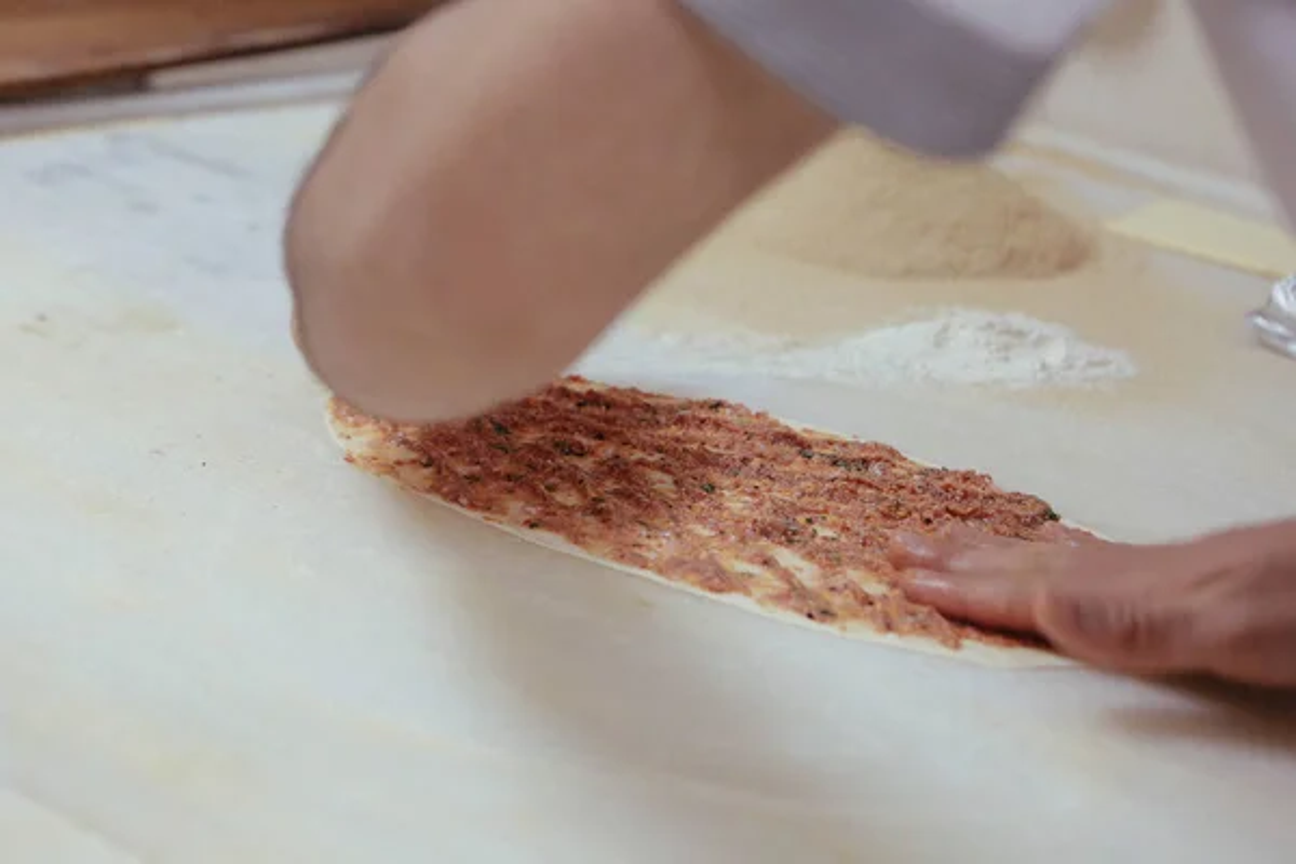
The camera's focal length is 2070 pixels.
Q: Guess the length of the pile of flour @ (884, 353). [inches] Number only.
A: 12.2
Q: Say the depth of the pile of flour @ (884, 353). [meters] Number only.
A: 1.176
